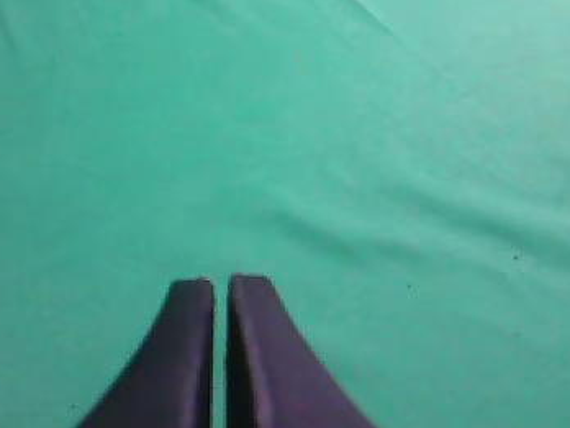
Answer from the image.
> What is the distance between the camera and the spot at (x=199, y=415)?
0.084 m
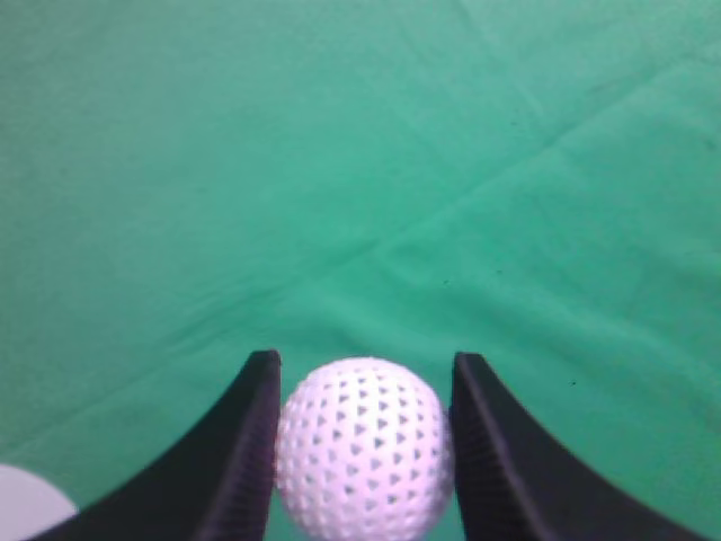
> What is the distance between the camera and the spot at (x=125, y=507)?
0.065 m
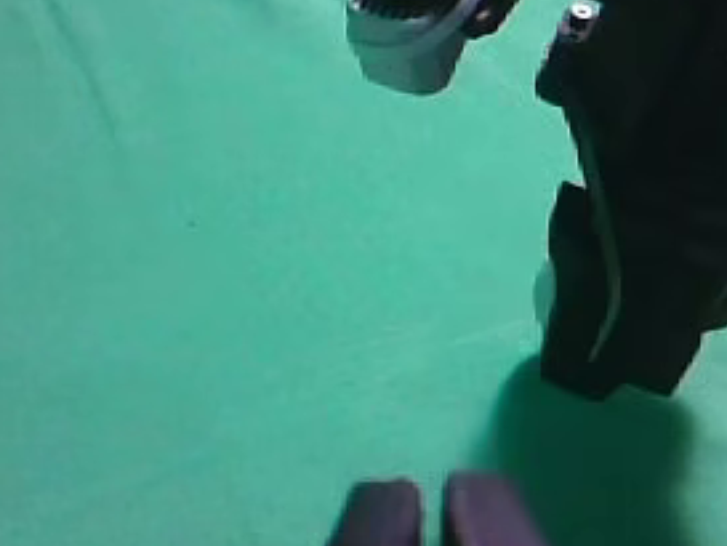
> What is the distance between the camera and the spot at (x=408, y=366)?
0.427 m
